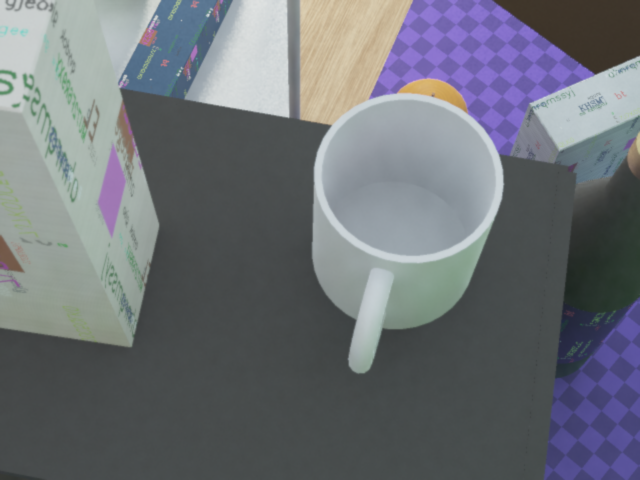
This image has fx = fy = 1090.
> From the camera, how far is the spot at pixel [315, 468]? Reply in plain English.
The image puts the spot at pixel [315, 468] at a depth of 496 mm.
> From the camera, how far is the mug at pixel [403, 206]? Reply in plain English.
The image puts the mug at pixel [403, 206] at a depth of 544 mm.
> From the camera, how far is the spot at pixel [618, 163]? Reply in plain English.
The image puts the spot at pixel [618, 163] at a depth of 785 mm.
